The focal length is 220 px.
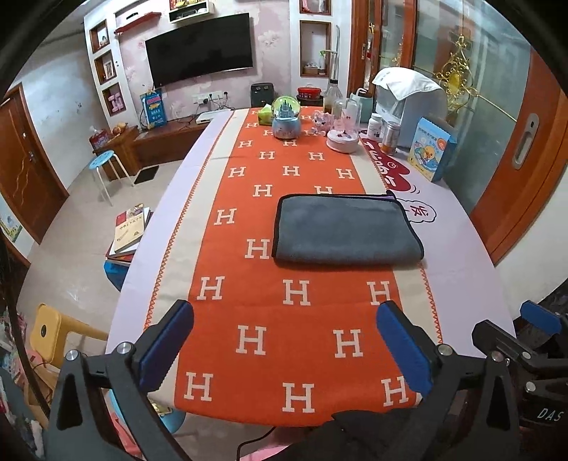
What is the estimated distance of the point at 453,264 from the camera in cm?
37.7

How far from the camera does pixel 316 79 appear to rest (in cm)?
171.4

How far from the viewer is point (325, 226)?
433 mm

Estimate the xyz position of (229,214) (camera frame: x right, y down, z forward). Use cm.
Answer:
(-12.0, -5.9, 48.1)

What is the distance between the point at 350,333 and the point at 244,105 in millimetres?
2363

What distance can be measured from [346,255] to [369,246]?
0.06 metres

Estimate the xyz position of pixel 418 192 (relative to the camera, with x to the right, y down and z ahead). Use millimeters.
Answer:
(383, -135, 526)

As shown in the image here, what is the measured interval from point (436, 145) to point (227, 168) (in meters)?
0.63

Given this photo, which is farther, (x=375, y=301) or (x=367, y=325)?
(x=375, y=301)

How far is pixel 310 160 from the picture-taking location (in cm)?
61.2

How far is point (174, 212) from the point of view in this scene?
1.618 ft

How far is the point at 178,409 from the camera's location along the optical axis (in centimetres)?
23.3

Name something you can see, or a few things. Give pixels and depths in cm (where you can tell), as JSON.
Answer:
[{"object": "orange H-patterned table runner", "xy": [294, 319], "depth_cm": 33.1}, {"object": "snow globe", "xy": [285, 118], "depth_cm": 64.9}, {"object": "grey towel", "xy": [346, 229], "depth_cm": 42.5}, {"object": "pink music box", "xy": [342, 136], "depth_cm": 62.1}, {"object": "blue stool", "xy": [101, 159]}, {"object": "yellow stool", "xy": [53, 330]}]

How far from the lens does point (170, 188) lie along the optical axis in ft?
1.84

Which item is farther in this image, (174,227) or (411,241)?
(174,227)

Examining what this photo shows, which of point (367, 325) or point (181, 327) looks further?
point (367, 325)

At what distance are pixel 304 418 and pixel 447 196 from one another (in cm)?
67.9

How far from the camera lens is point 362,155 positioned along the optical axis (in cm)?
63.5
